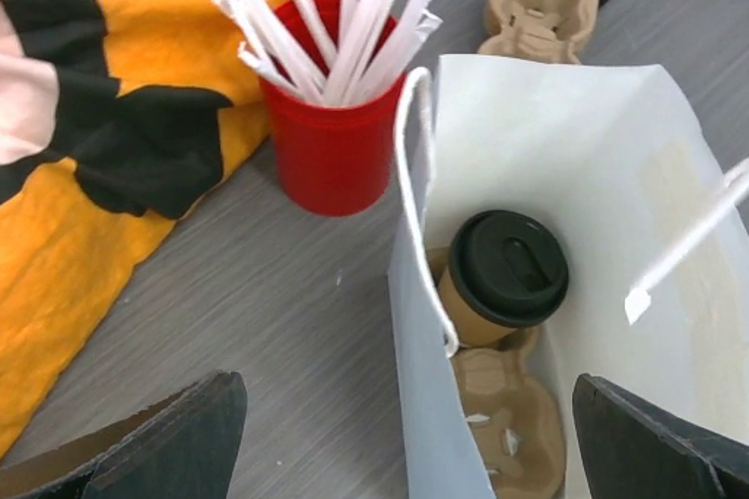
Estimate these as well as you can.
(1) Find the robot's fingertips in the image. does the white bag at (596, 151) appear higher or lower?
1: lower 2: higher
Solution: 2
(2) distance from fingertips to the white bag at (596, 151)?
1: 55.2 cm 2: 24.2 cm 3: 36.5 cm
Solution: 2
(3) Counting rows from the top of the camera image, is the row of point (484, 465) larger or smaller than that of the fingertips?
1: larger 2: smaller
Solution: 1
